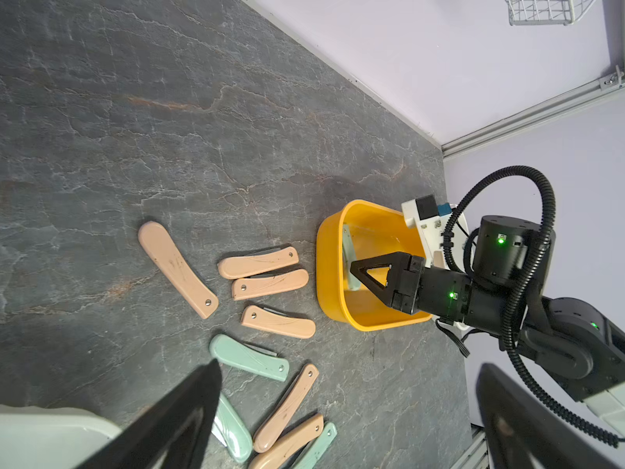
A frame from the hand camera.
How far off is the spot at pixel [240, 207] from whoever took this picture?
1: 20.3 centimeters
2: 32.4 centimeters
2
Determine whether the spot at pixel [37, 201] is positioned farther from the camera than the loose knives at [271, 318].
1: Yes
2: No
2
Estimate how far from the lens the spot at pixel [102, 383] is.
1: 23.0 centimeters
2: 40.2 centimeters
1
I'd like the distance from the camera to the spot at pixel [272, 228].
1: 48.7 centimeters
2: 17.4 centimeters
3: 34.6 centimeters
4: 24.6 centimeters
3
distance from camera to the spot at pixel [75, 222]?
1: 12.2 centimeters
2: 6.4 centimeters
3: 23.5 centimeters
3
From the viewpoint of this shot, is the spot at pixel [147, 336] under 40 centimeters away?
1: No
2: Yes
2
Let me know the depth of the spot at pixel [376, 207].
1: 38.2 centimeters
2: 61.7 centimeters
1
